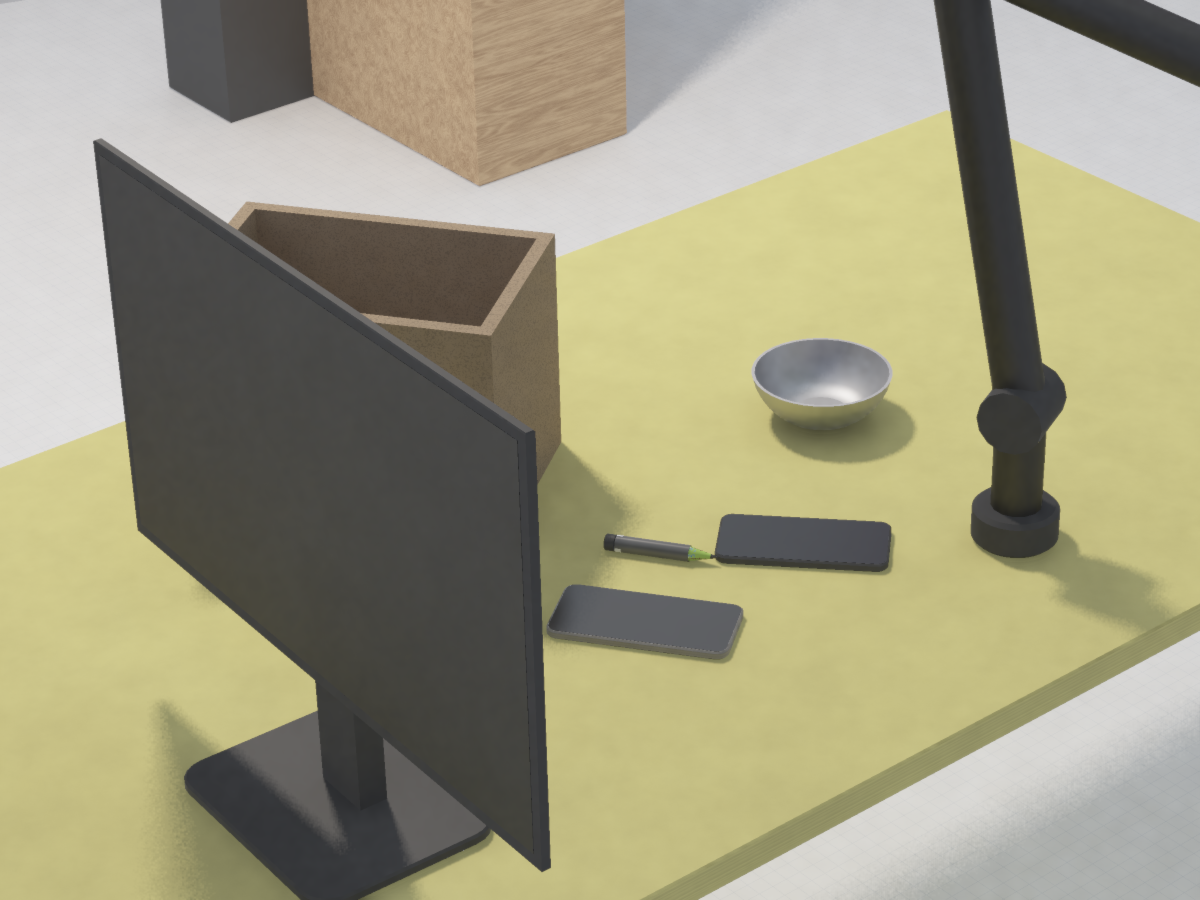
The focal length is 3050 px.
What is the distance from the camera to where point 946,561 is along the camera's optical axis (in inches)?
106.21

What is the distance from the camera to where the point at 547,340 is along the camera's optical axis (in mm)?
2797

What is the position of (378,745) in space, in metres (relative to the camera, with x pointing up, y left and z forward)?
(-0.230, 0.172, 2.370)

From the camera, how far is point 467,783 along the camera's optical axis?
2.195 meters

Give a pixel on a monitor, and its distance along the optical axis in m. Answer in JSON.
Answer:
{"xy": [334, 549], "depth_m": 2.250}

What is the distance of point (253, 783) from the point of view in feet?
7.941

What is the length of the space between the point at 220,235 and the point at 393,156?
3009 mm

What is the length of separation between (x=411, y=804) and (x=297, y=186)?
2853 mm

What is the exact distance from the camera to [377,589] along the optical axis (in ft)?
7.259

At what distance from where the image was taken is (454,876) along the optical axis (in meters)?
2.330

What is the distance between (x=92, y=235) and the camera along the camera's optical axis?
16.357 feet

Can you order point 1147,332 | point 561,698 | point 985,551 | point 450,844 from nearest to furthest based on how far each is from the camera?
point 450,844 → point 561,698 → point 985,551 → point 1147,332

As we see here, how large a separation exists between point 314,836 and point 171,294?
17.02 inches

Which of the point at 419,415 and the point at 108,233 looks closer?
the point at 419,415

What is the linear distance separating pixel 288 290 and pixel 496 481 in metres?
0.259

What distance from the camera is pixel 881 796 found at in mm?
2443

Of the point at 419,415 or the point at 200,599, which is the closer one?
the point at 419,415

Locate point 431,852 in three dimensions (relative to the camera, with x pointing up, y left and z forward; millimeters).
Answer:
(-309, 129, 2340)
